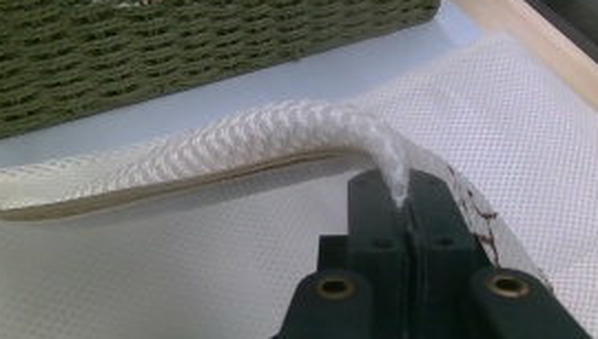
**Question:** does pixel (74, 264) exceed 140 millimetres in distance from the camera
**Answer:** Yes

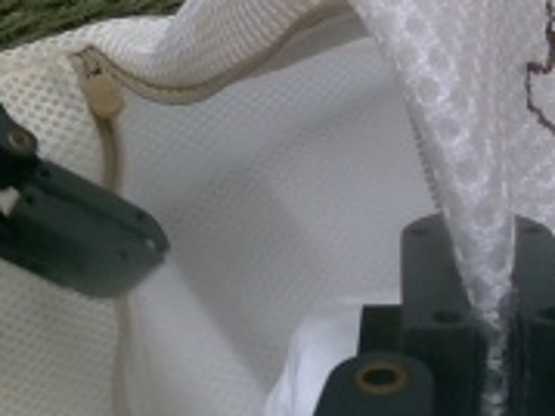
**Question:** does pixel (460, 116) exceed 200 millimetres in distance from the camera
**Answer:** No

